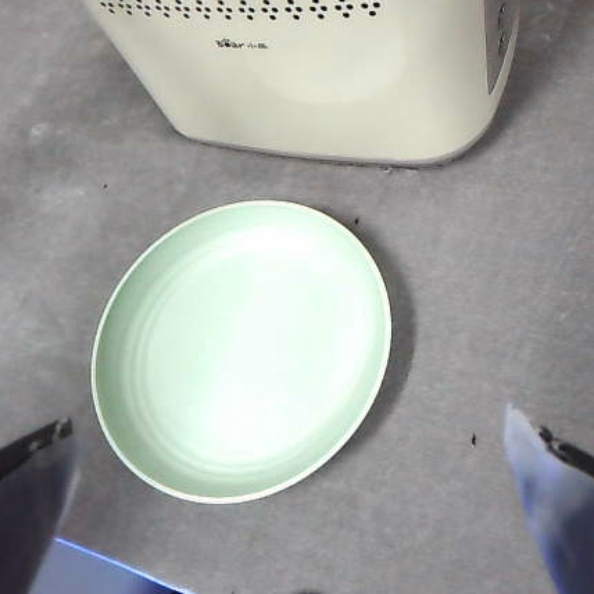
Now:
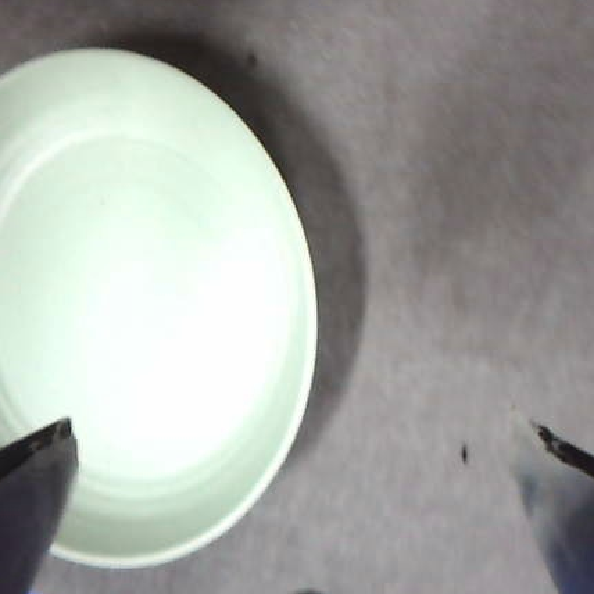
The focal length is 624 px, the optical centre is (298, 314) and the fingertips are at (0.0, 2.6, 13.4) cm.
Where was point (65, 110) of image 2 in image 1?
[239, 234]
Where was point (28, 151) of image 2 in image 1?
[208, 255]
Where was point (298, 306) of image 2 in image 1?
[374, 343]
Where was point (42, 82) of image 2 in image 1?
[229, 216]
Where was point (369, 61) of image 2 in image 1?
[425, 226]
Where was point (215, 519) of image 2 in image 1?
[288, 478]
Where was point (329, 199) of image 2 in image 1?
[396, 290]
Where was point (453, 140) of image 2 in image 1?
[470, 266]
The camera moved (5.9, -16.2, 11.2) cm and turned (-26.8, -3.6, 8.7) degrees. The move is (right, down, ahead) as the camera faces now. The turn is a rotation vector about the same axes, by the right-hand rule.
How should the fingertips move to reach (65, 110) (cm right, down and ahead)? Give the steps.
In image 1: (239, 234)
Lens distortion: small
Corrected for the turn = (239, 234) rotated by (26.8, 3.6, -8.7) degrees = (233, -96)
Parallax in y = -96 - 110 = -206 px
Pixels from centre = -96 - 314 = -410 px
Depth = (focal length * move down - pixels from centre * move ahead) / parallax = (624 * (-16.2) - (-410) * 11.2) / (-206) = (-10108.8 - (-4592)) / (-206) = -5516.8 / (-206) = 26.8 cm
Right of the camera = (x - centre x) * depth / focal length = (65 - 298) * 26.8 / 624 = -10.0 cm
Down from the camera = (y - centre y) * depth / focal length = (110 - 314) * 26.8 / 624 = -8.8 cm
From the fingertips = (right, down, depth) - fingertips = (-10.0, -8.8, 26.8) - (0.0, 2.6, 13.4) = (-10.0, -11.4, 13.4) cm
Would the fingertips close on that exact spot? no
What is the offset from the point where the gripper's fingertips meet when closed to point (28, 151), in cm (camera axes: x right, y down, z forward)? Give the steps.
In image 1: (208, 255)
Lens distortion: small
Corrected for the turn = (208, 255) rotated by (26.8, 3.6, -8.7) degrees = (203, -61)
Parallax in y = -61 - 151 = -212 px
Pixels from centre = -61 - 314 = -375 px
Depth = (focal length * move down - pixels from centre * move ahead) / parallax = (624 * (-16.2) - (-375) * 11.2) / (-212) = (-10108.8 - (-4200)) / (-212) = -5908.8 / (-212) = 27.9 cm
Right of the camera = (x - centre x) * depth / focal length = (28 - 298) * 27.9 / 624 = -12.1 cm
Down from the camera = (y - centre y) * depth / focal length = (151 - 314) * 27.9 / 624 = -7.3 cm
From the fingertips = (right, down, depth) - fingertips = (-12.1, -7.3, 27.9) - (0.0, 2.6, 13.4) = (-12.1, -9.9, 14.5) cm
Would the fingertips close on that exact spot? no
